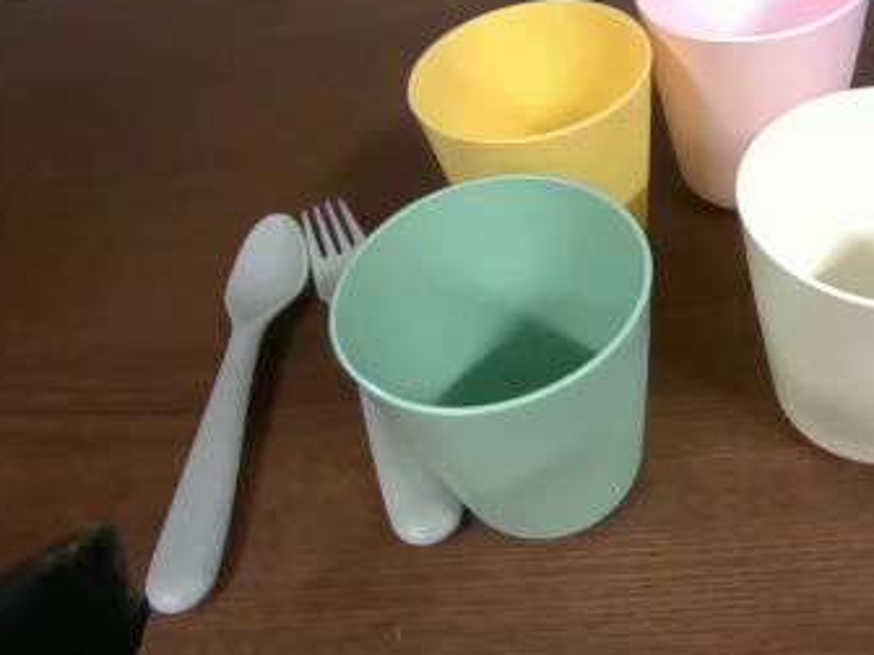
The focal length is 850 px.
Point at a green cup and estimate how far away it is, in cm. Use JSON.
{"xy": [490, 302], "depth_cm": 25.1}
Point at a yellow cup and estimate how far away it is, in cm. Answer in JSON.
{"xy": [531, 79], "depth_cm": 29.8}
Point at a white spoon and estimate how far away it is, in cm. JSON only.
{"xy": [271, 266], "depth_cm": 33.2}
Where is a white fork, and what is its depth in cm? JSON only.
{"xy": [422, 502], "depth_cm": 25.2}
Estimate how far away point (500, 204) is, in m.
0.227
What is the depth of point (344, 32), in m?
0.475
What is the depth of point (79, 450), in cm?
29.9
